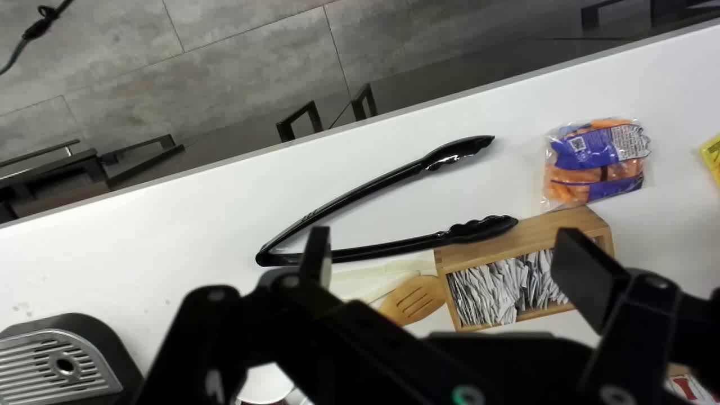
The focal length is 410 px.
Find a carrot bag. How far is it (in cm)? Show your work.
Location: (597, 163)
Edges: (590, 121), (598, 200)
Apparent span = √((598 − 590)² + (200 − 121)²) = 79 px
Physical span ≈ 8.2 cm
Distance = focal length × physical span ÷ apparent span = 410 × 8.2 ÷ 79 = 42.6 cm
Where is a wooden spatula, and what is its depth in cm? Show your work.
Location: (413, 301)
Edges: (401, 282), (425, 317)
Apparent span = √((425 − 401)² + (317 − 282)²) = 42 px
Physical span ≈ 5.3 cm
Distance = focal length × physical span ÷ apparent span = 410 × 5.3 ÷ 42 = 51.7 cm
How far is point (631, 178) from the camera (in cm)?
41.6
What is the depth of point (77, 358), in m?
0.567
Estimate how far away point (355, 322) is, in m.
0.091
